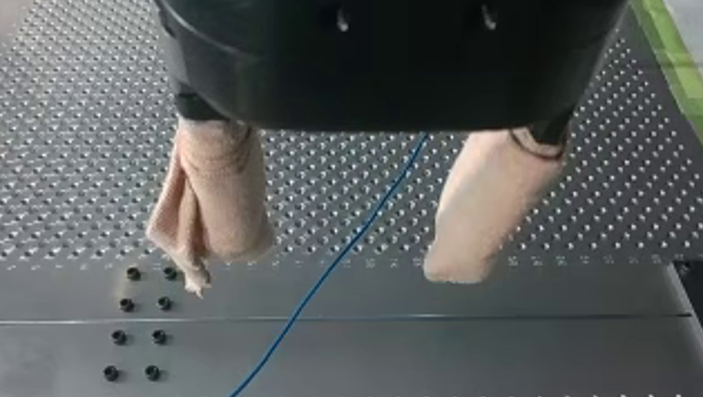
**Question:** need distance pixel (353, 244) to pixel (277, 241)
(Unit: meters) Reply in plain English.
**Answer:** Pixel (353, 244) and pixel (277, 241) are 0.068 m apart.

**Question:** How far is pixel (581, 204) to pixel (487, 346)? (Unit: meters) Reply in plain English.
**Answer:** The estimated distance from pixel (487, 346) to pixel (581, 204) is 0.185 m.

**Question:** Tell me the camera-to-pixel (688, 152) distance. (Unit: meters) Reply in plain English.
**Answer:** From where the picture was taken, pixel (688, 152) is about 0.686 m away.

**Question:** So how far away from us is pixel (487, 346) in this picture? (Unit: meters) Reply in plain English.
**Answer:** The distance between the lens and pixel (487, 346) is 0.529 m.

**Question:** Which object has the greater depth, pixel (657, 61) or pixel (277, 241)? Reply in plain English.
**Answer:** Between pixel (657, 61) and pixel (277, 241), the one lying at greater depth is pixel (657, 61).

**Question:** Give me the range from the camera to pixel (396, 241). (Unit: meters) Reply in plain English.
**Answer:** Pixel (396, 241) sits 0.598 m from the camera.

